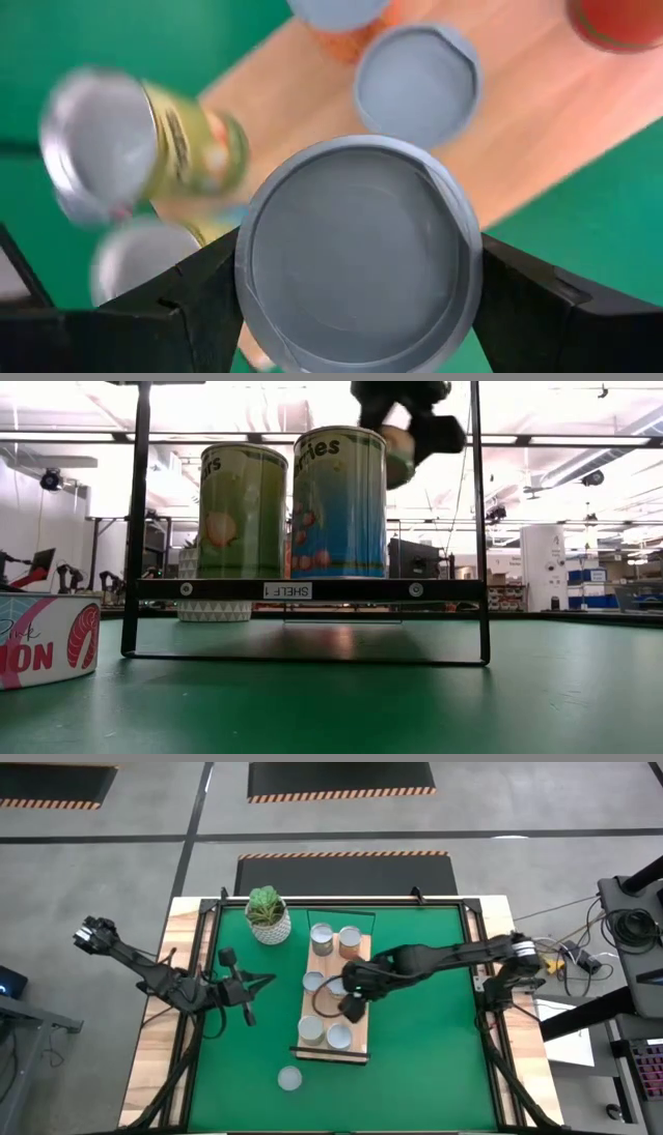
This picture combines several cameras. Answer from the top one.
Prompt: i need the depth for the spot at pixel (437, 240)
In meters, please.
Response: Approx. 0.090 meters

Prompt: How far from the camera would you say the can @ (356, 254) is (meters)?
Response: Approx. 0.092 meters

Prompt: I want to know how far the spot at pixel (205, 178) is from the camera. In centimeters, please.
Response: Approx. 20.4 centimeters

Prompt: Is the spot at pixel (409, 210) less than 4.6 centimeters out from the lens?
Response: No

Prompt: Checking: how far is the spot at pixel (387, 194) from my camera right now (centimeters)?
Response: Approx. 9.1 centimeters

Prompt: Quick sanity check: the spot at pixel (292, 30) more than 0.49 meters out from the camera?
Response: No

